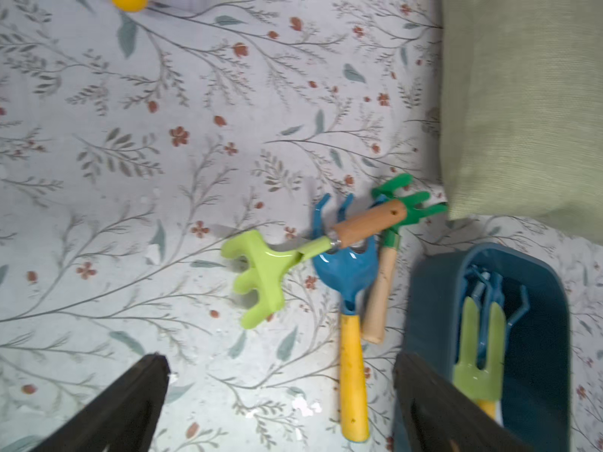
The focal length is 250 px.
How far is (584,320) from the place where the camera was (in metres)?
0.394

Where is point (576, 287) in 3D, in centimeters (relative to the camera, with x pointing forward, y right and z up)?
(39.5, 40.1, -8.4)

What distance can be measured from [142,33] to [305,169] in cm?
18.3

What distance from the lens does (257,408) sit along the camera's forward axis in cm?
21.6

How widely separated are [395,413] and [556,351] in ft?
0.596

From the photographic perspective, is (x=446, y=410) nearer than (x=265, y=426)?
Yes

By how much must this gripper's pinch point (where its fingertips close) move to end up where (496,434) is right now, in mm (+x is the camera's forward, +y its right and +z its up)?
(-35, 49, 6)

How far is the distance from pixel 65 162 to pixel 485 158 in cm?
35.0

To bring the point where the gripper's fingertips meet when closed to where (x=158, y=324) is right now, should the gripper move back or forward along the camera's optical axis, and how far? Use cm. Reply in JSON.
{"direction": "forward", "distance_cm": 10.1}

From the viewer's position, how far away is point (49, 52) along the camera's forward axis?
0.187 metres

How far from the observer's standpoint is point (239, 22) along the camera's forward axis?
0.812 feet

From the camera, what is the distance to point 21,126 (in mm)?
176

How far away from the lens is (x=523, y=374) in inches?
11.81

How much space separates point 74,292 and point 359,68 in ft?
1.117

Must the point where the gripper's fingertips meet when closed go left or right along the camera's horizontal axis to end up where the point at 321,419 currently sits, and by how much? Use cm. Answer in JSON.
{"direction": "right", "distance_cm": 2.3}

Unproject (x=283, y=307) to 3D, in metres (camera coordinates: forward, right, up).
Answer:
(0.234, -0.017, -0.071)

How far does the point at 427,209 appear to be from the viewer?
11.00 inches

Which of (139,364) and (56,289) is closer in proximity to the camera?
(139,364)

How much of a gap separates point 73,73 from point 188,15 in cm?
11.1

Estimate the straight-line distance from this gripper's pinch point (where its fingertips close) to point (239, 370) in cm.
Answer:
14.4

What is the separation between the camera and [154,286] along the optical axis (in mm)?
198

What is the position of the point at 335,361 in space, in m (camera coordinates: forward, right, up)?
(0.246, 0.031, -0.123)

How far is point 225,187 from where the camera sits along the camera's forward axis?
0.743ft

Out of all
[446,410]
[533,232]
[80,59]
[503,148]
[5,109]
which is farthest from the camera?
[533,232]

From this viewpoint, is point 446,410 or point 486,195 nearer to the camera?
point 446,410

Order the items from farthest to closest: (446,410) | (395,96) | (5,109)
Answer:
(395,96), (5,109), (446,410)

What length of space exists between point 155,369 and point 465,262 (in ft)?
0.816
